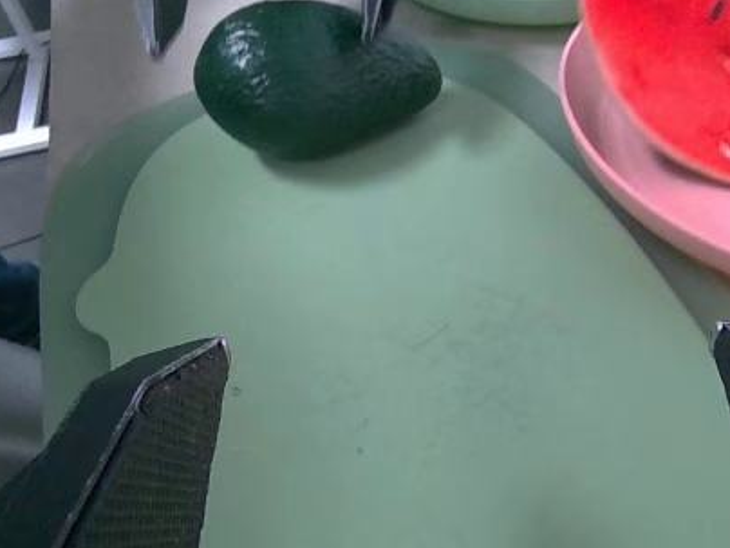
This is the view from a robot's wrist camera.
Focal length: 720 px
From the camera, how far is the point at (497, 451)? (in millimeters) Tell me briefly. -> Looking through the camera, the point at (497, 451) is about 193 mm away.
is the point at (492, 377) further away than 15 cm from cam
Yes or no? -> Yes.
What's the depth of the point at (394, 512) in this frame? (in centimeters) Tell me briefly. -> From the viewpoint of this photo, the point at (394, 512) is 18 cm away.
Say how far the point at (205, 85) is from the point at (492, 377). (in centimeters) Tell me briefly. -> Going straight from the point at (205, 85) to the point at (492, 377) covers 14 cm.
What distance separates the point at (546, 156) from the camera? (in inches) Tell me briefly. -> The distance from the camera to the point at (546, 156) is 11 in.
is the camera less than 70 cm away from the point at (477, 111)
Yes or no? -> Yes.
